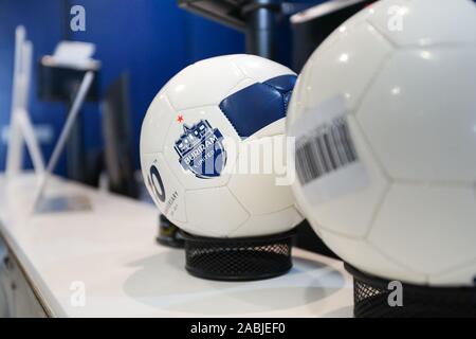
(1) To pick up the white soccer ball at (x=217, y=146), how wide is it across?
[A] 20 cm
[B] 45 cm
Solution: [A] 20 cm
(2) The white soccer ball at (x=217, y=146) or the dark monitor screen at (x=119, y=138): which one is nearer the camera?
[A] the dark monitor screen
[B] the white soccer ball
Solution: [B] the white soccer ball
(3) Tell me how far it is between the white soccer ball at (x=217, y=146) and the dark monitor screen at (x=119, y=138).
[A] 66 cm
[B] 100 cm
[C] 151 cm
Solution: [B] 100 cm
